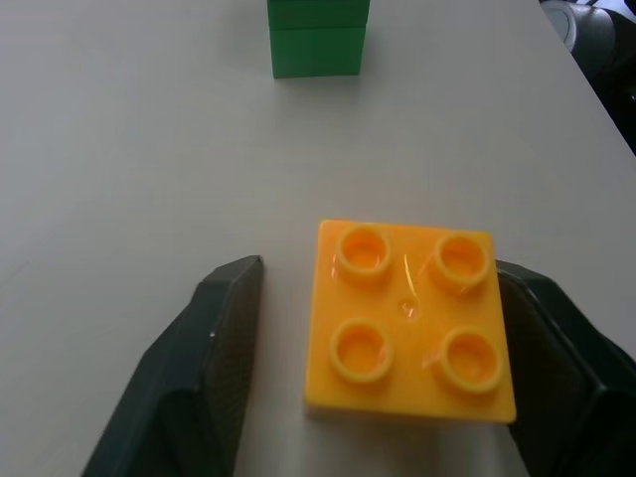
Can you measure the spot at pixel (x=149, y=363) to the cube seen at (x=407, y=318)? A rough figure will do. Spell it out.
two inches

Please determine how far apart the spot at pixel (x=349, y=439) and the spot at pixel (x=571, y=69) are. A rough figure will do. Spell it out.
seven inches

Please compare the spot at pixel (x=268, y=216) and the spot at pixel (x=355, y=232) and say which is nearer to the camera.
the spot at pixel (x=355, y=232)

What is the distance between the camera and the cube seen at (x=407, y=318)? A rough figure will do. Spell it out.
three inches

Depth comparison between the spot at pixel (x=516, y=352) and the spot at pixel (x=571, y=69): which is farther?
the spot at pixel (x=571, y=69)

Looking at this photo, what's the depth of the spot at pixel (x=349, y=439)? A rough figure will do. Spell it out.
three inches

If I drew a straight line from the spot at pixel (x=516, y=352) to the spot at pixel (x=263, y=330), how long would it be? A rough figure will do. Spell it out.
two inches

